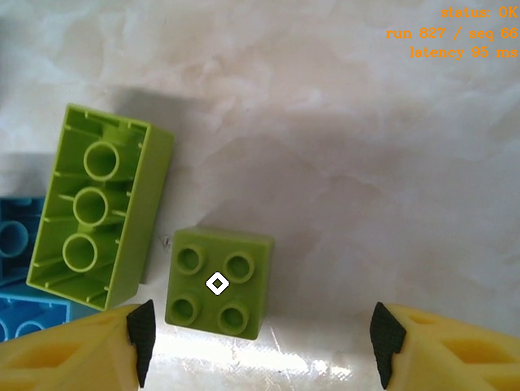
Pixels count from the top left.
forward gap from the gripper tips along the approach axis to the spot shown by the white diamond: 1.1 cm
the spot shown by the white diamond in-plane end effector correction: 1.4 cm to the left, 0.4 cm up
